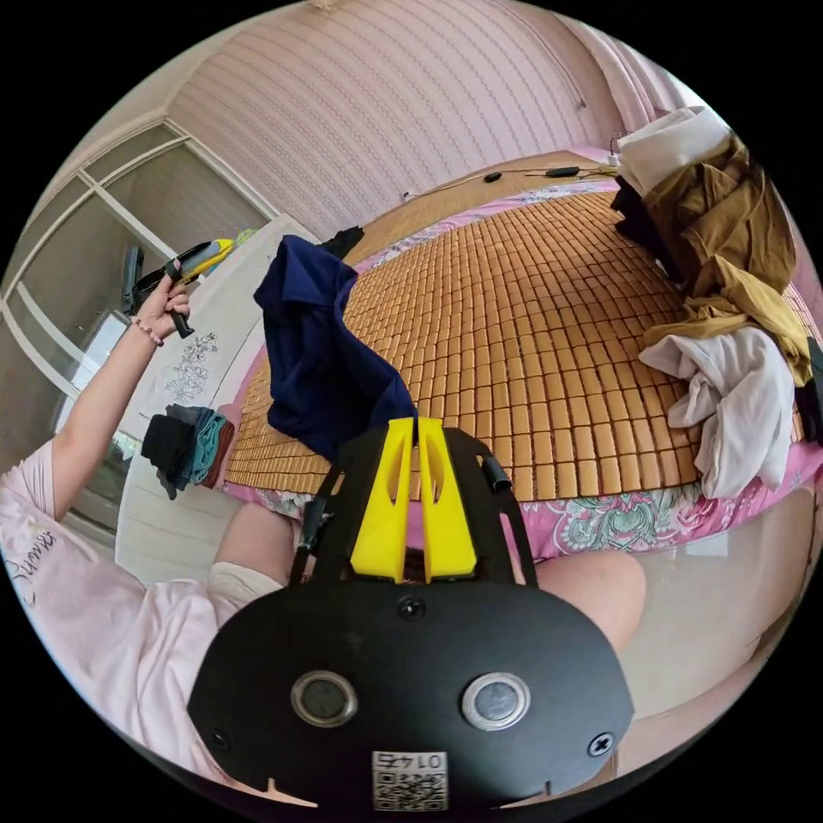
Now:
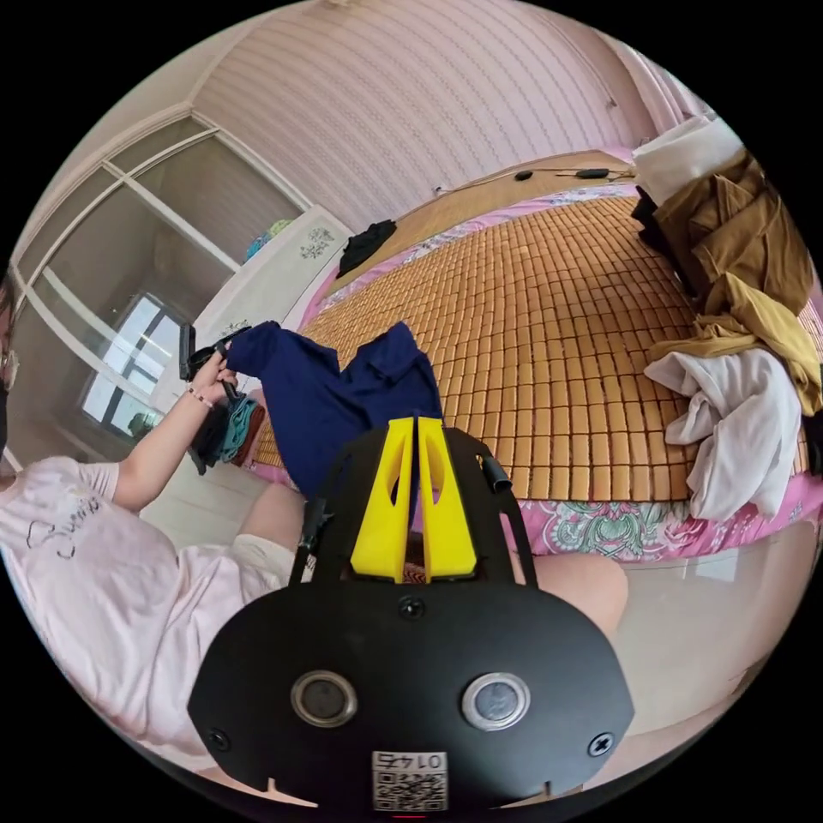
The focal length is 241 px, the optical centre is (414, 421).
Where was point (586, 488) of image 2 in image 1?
[595, 482]
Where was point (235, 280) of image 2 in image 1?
[200, 292]
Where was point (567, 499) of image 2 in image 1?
[577, 496]
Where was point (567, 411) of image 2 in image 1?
[564, 404]
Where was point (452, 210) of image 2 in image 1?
[420, 213]
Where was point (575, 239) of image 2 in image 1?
[551, 234]
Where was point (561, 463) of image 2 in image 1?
[564, 458]
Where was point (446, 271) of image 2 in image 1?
[418, 271]
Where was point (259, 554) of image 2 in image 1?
[238, 583]
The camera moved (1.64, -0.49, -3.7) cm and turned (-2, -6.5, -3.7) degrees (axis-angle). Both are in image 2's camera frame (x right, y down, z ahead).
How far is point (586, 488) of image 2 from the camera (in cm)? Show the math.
Same point in image 1: (595, 482)
Lens distortion: too large to triangulate
Depth by eye: about 22.9 cm
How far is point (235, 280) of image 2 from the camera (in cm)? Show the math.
Same point in image 1: (200, 292)
Lens distortion: too large to triangulate
Depth by eye: about 107.5 cm
